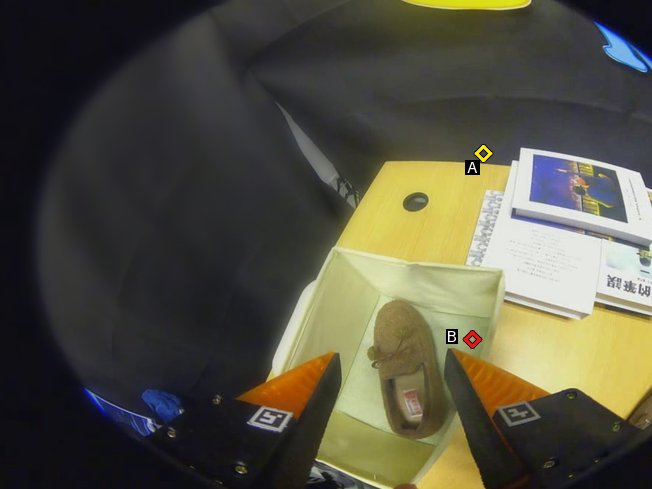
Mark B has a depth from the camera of 26.8 cm.
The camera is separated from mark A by 45.5 cm.
